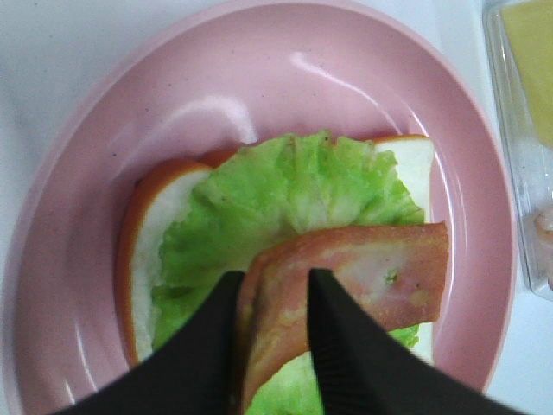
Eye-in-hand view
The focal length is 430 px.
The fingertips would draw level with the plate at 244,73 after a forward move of 2.4 in.
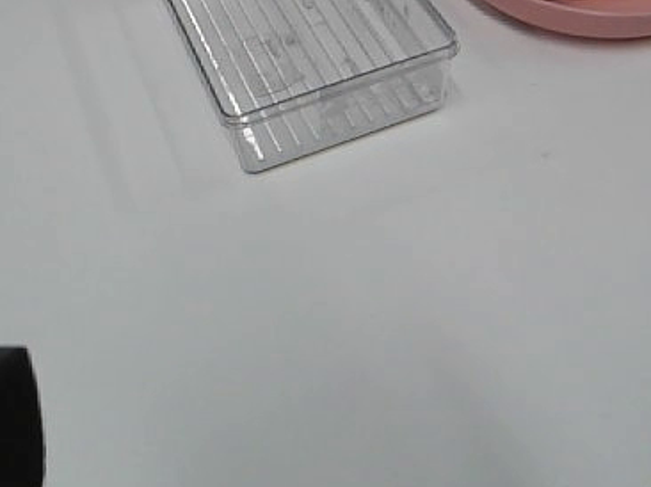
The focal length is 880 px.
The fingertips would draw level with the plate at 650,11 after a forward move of 15.9 in.
